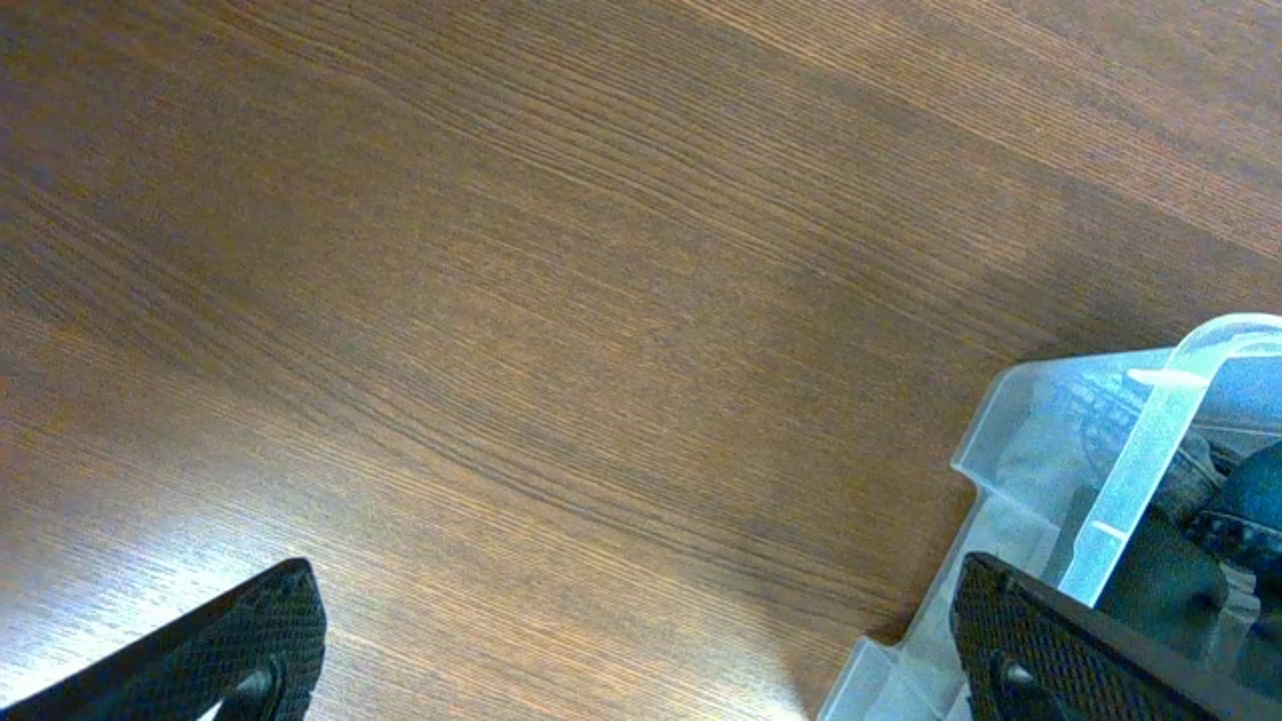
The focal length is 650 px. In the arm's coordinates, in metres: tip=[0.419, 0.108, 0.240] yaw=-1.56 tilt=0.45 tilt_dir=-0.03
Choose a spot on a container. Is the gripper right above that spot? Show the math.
Container: at (1096, 393)
Going straight down, the gripper lands at: (632, 421)
Error right in the picture ~ 0.192 m
Error up in the picture ~ 0.021 m
Picture right, in the arm's axes = (cos(yaw), sin(yaw)) = (cos(-1.56), sin(-1.56)) = (0.011, -1.000)
Picture up, in the arm's axes = (-sin(yaw), cos(yaw)) = (1.000, 0.011)
Move = error right * picture right + error up * picture up = 0.192 * (0.011, -1.000) + 0.021 * (1.000, 0.011) = (0.023, -0.192) m
Target = tip + move = (0.419, 0.108) + (0.023, -0.192) = (0.442, -0.084) m
Length of the move = sqrt(0.023**2 + (-0.192)**2) = 0.193 m
Lined up (within 0.02 m)? 0.193 >= 0.02, so no
